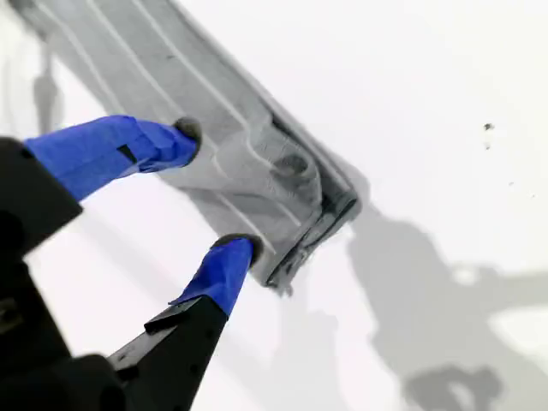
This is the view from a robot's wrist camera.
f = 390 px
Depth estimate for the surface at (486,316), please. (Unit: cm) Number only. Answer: 19.4
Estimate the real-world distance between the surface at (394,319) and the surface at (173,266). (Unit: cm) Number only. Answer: 17.4
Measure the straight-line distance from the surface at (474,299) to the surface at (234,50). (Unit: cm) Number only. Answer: 18.6
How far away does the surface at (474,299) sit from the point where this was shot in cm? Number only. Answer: 19.5
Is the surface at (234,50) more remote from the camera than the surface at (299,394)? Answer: no
